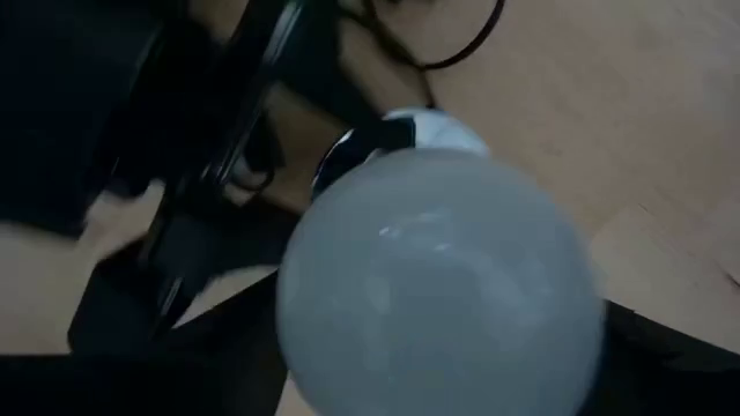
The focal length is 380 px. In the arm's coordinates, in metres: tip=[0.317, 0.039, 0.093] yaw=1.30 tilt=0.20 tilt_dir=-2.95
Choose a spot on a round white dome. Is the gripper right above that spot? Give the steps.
Round white dome: at (439, 288)
Going straight down, the gripper lands at: (408, 274)
Offset right in the image ≈ 0.006 m
Offset up in the image ≈ 0.012 m (measured in the arm's xy plane; from this camera angle, the point appears below the landing spot)
Image right, in the arm's axes = (cos(yaw), sin(yaw)) = (cos(1.30), sin(1.30)) = (0.267, 0.964)
Image up, in the arm's axes = (-sin(yaw), cos(yaw)) = (-0.964, 0.267)
Move = offset right × image right + offset up × image up = 0.006 × (0.267, 0.964) + 0.012 × (-0.964, 0.267) = (-0.010, 0.009) m
Target = tip + move = (0.317, 0.039) + (-0.010, 0.009) = (0.307, 0.048) m
Length of the move = √((-0.010)² + 0.009²) = 0.013 m
Lined up (within 0.02 m)? 0.013 < 0.02, so yes
